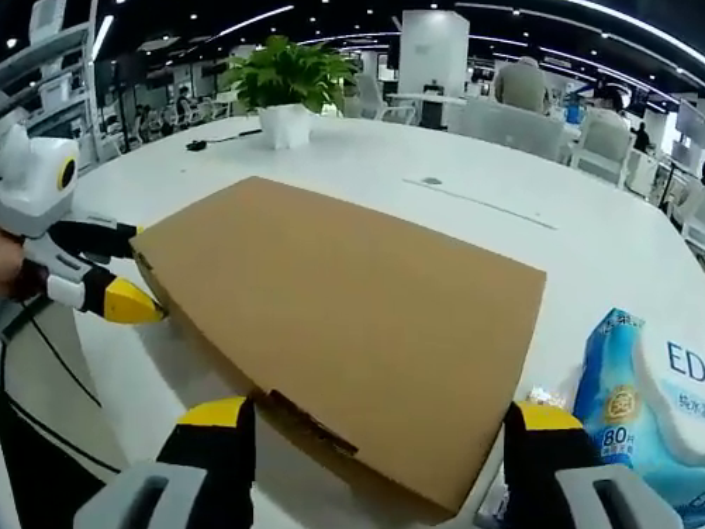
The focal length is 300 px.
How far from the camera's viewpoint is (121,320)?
156mm

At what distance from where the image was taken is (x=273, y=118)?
28.05 inches

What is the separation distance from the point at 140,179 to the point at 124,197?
15.7 centimetres

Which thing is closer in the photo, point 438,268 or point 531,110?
point 438,268

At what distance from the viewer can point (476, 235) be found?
0.383 meters

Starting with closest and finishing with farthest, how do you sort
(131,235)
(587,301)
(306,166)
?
1. (131,235)
2. (587,301)
3. (306,166)

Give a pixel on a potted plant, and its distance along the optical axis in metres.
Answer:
[283, 83], 0.633 metres

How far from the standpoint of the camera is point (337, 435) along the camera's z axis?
8.8cm

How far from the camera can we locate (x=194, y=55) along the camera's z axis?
15.613 feet

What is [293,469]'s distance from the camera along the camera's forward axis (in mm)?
154

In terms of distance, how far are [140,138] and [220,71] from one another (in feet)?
8.368

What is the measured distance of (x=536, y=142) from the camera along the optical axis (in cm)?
99.0

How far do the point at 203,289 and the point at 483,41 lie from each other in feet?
23.033

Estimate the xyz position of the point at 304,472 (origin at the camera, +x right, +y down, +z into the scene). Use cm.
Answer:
(-3.2, 13.0, 15.3)

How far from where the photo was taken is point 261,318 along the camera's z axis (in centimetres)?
13.4

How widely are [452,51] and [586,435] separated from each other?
5.853 metres

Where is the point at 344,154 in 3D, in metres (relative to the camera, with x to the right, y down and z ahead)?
(-0.023, -0.278, 0.713)

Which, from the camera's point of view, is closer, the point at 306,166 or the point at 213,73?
the point at 306,166
